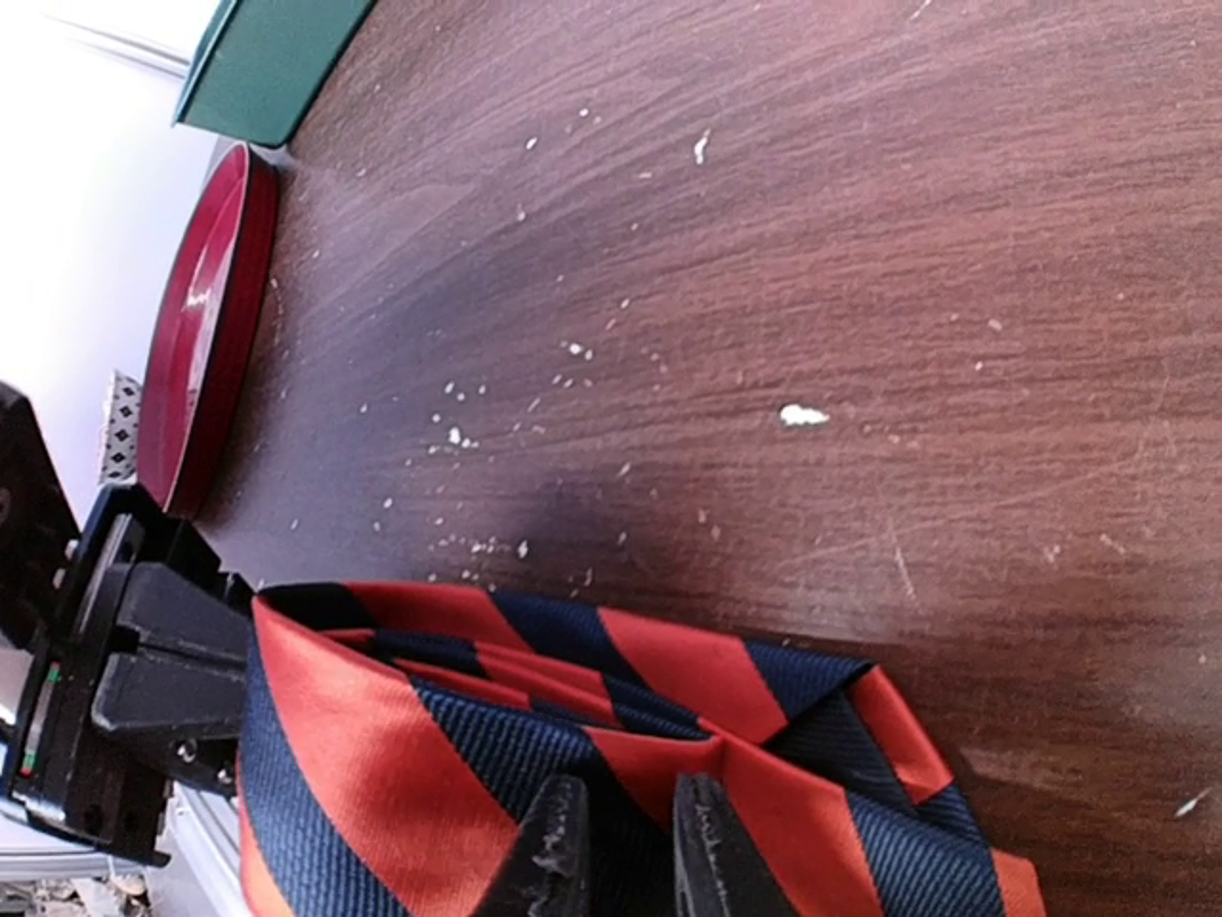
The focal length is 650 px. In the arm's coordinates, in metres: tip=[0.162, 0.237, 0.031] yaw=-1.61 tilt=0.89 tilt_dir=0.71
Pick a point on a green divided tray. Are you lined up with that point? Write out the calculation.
Green divided tray: pixel (270, 52)
Spot straight below the gripper: (722, 763)
Offset right in the image ≈ -0.259 m
Offset up in the image ≈ 0.343 m
Image right, in the arm's axes = (cos(yaw), sin(yaw)) = (cos(-1.61), sin(-1.61)) = (-0.039, -0.999)
Image up, in the arm's axes = (-sin(yaw), cos(yaw)) = (0.999, -0.039)
Move = offset right × image right + offset up × image up = -0.259 × (-0.039, -0.999) + 0.343 × (0.999, -0.039) = (0.353, 0.245) m
New position = tip + move = (0.162, 0.237) + (0.353, 0.245) = (0.515, 0.482) m
Distance to move = √(0.353² + 0.245²) = 0.430 m
Lined up (within 0.02 m)? 0.430 ≥ 0.02, so no
